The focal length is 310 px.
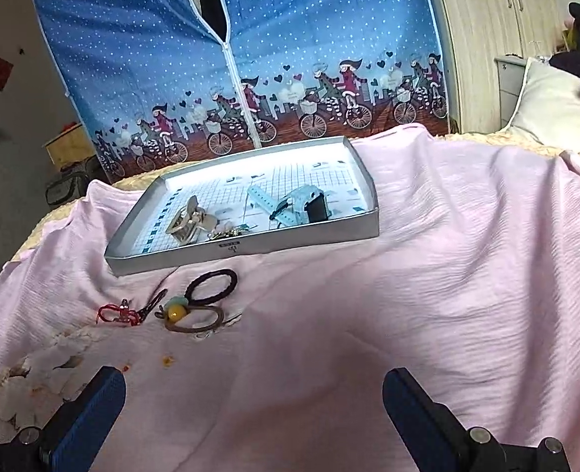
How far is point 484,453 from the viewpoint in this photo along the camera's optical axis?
0.051 meters

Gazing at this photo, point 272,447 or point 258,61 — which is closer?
point 272,447

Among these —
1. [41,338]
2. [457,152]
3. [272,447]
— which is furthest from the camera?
[457,152]

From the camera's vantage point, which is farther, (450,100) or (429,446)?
(450,100)

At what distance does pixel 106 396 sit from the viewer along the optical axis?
76 millimetres

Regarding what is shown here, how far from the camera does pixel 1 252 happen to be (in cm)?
144.1

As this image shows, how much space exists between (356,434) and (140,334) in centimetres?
19.9

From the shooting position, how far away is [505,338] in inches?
7.00

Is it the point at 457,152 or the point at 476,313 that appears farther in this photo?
the point at 457,152

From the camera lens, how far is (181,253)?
1.111ft

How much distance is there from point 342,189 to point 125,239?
319mm

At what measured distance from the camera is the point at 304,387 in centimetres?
17.8

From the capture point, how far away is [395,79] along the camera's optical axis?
968 mm

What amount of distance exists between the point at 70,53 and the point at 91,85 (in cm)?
21.4

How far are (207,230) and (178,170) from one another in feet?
0.719

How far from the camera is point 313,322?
0.233 meters

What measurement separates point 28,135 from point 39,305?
2.443 m

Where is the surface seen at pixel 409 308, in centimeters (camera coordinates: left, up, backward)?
(-9.5, -5.4, -22.5)

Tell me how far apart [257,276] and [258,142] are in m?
0.940

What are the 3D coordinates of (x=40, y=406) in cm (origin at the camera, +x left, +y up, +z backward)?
(20.1, -13.1, -15.9)

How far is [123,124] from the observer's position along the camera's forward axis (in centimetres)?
111.5

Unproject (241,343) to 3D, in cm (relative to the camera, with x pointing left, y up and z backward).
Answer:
(3.7, -8.3, -22.5)

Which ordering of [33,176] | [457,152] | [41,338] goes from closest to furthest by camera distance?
[41,338] → [457,152] → [33,176]
